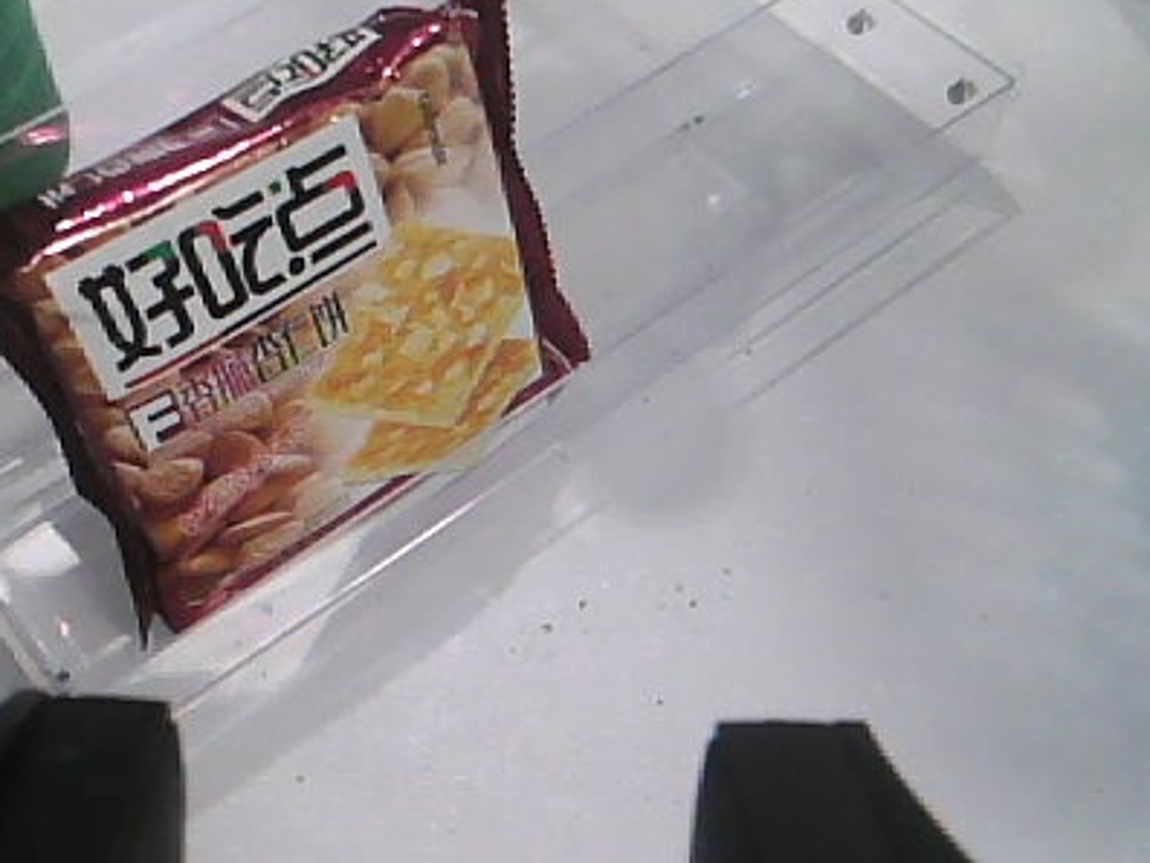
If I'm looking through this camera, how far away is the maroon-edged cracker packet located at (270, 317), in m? Measured from the camera, the maroon-edged cracker packet located at (270, 317) is 0.335 metres away.
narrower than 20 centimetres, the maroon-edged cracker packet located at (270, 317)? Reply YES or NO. YES
